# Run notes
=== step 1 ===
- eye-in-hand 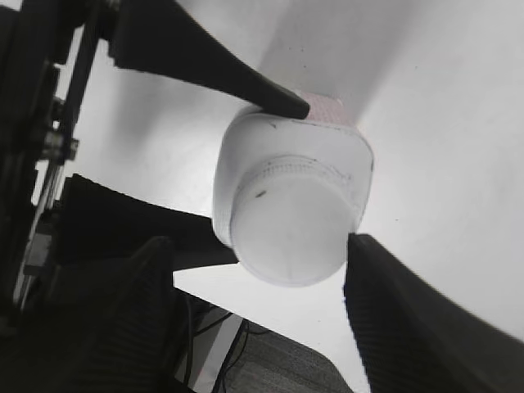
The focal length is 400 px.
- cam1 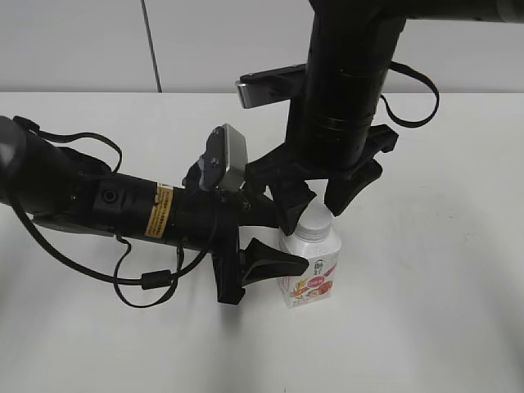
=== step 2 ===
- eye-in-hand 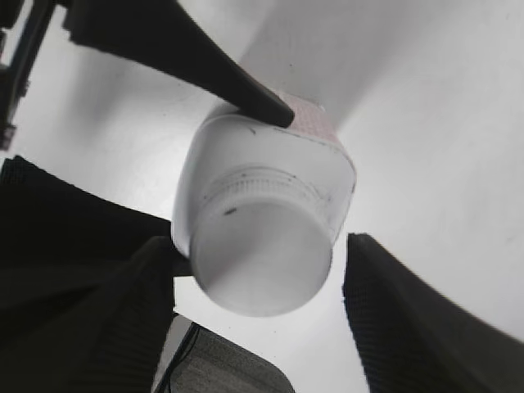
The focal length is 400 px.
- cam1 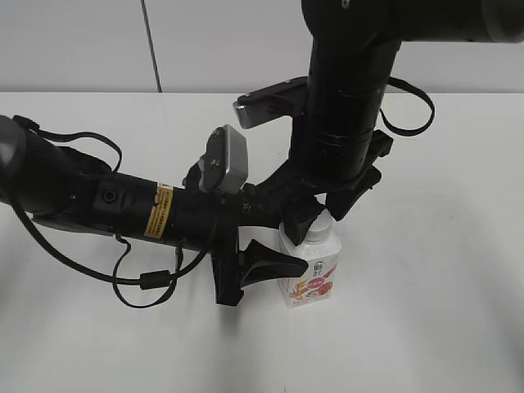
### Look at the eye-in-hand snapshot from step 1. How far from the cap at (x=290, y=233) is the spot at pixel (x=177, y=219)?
6.4 cm.

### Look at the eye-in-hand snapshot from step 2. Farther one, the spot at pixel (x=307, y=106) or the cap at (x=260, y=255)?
The spot at pixel (x=307, y=106).

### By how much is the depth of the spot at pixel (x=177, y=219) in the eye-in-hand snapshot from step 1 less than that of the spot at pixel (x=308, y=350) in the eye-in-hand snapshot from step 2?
11.6 cm.

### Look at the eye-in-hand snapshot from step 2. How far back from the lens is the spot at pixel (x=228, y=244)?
10.4 cm.

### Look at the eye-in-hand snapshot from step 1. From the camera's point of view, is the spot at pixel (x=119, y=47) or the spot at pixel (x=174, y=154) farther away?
The spot at pixel (x=174, y=154).

